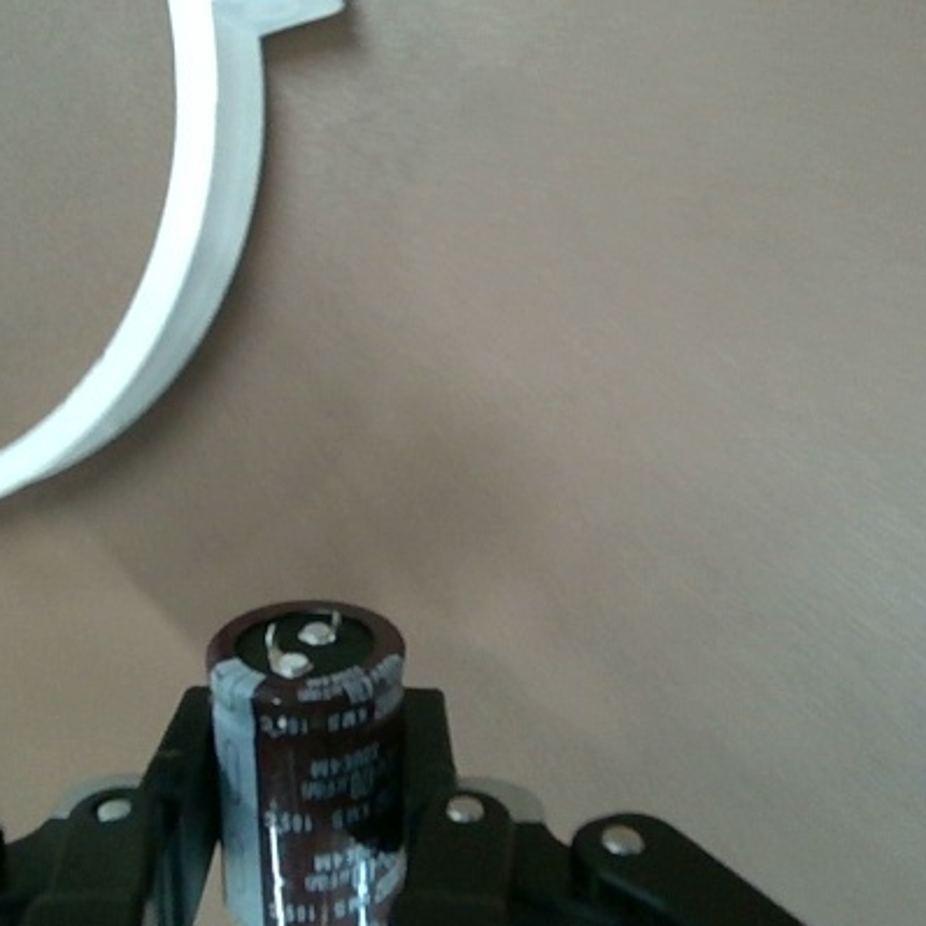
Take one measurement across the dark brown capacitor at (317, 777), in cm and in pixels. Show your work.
Actual size ≈ 2.7 cm
Endpoints: (220, 779), (402, 777)
Apparent size = √((402 - 220)² + (779 - 777)²) = 182 px
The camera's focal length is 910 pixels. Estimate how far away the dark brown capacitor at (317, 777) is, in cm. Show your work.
Distance = focal length × actual size / apparent size = 910 × 2.7 / 182 = 13.5 cm
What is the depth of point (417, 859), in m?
0.107
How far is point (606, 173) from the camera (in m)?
0.164
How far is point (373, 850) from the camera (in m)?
0.134
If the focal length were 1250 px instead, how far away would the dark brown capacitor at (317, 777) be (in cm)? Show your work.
Distance = focal length × actual size / apparent size = 1250 × 2.7 / 182 = 18.5 cm
